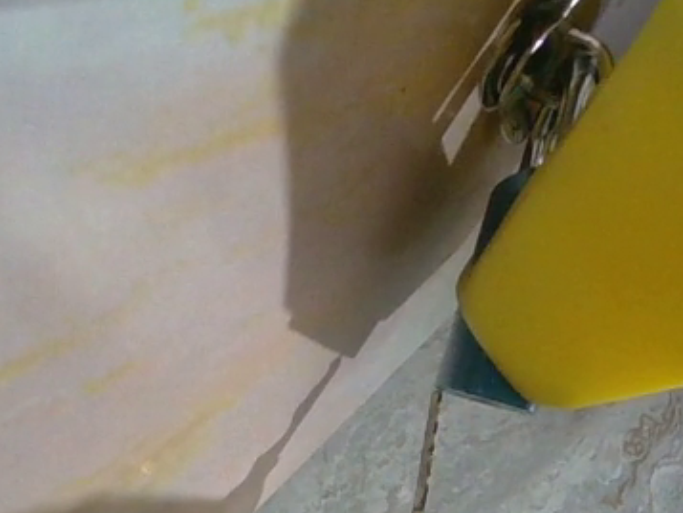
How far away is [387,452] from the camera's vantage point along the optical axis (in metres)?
0.212

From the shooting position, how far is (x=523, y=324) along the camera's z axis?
0.071 m

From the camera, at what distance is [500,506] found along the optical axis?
0.223 m

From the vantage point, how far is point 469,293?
0.245 ft

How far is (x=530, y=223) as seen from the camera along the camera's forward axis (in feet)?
0.223

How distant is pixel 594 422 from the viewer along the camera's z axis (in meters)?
0.266

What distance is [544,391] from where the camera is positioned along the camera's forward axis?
2.87 inches

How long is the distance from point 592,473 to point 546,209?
213mm

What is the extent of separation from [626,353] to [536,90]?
36mm

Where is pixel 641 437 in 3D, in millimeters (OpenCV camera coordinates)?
(115, 69, 276)

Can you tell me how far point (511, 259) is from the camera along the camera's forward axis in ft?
0.230

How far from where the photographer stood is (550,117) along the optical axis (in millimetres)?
90

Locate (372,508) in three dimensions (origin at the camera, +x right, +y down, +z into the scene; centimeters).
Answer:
(0.8, 6.9, 20.0)

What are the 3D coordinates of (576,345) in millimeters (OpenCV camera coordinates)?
(22, 8, 69)
